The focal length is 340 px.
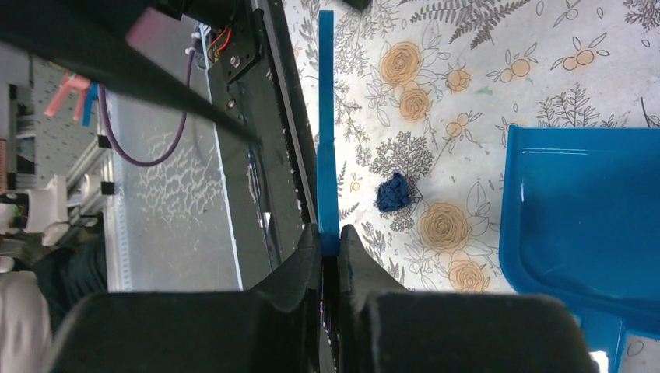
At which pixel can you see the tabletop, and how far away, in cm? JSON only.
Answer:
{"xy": [545, 47], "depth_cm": 22.8}

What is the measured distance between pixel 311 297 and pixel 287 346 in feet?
0.078

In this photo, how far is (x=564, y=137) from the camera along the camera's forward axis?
0.705 feet

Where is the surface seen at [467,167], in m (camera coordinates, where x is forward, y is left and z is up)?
(0.258, -0.103, 0.018)

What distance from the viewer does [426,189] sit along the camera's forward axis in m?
0.277

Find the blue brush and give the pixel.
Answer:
(326,116)

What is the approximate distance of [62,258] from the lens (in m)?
0.939

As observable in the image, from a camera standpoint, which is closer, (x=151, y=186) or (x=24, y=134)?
(x=151, y=186)

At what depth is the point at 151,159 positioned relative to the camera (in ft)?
1.974

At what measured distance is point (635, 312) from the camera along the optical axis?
18.9cm

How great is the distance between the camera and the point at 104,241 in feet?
2.626

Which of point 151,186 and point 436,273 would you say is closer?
point 436,273

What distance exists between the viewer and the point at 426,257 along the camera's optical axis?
0.900ft

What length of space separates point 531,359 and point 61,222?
106.0cm

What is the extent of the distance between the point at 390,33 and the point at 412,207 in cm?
16.0

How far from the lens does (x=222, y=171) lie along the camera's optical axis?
45.4 centimetres

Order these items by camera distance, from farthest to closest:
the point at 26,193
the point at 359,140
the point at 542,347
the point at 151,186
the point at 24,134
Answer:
the point at 24,134 > the point at 26,193 > the point at 151,186 > the point at 359,140 > the point at 542,347

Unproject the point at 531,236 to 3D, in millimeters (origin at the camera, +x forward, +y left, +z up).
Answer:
(226, -134, -31)

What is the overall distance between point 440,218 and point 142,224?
553 millimetres
